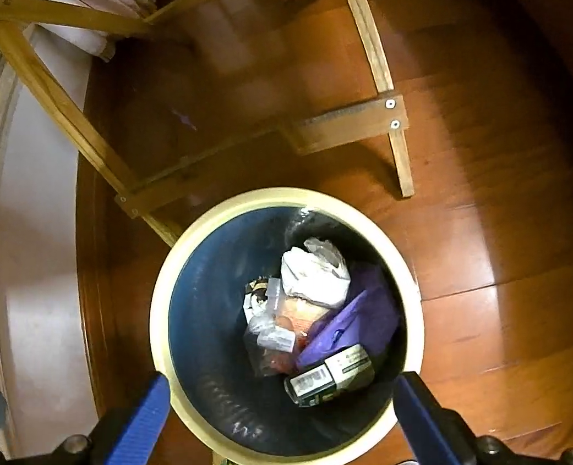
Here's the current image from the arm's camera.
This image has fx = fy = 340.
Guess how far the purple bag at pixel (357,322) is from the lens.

about 33.8 centimetres

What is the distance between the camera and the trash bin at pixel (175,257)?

about 29.0 centimetres

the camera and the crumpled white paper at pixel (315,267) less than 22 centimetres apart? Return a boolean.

false

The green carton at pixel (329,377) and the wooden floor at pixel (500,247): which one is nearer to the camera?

the green carton

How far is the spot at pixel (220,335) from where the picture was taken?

about 37.2 centimetres

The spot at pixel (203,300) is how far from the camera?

about 34.5 centimetres

